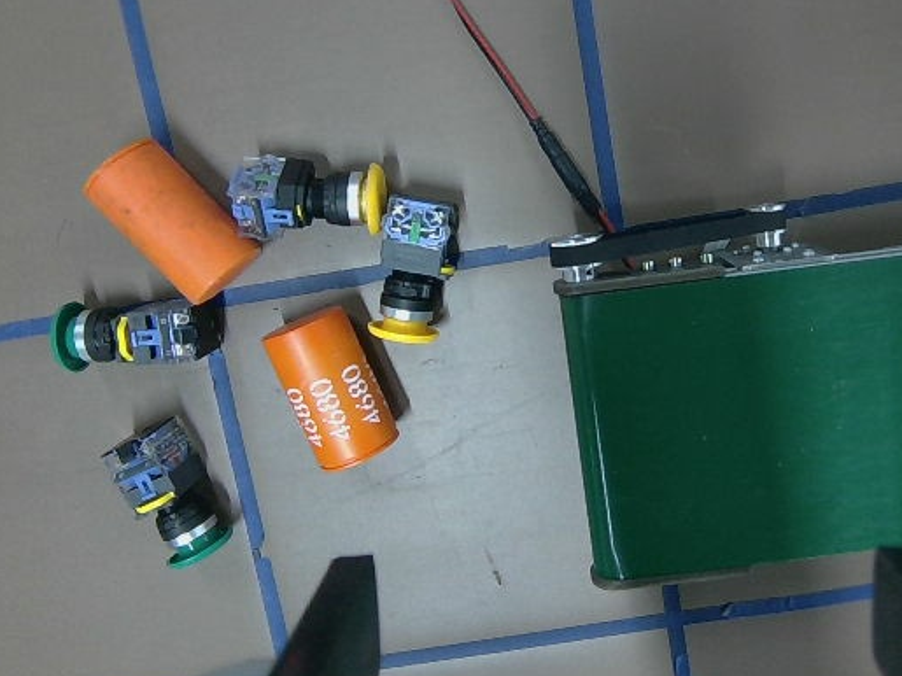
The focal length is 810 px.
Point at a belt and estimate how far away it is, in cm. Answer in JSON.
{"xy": [832, 400], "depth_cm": 39.9}
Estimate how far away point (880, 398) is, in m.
0.399
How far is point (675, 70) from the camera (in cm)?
44.1
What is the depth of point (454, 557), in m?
0.489
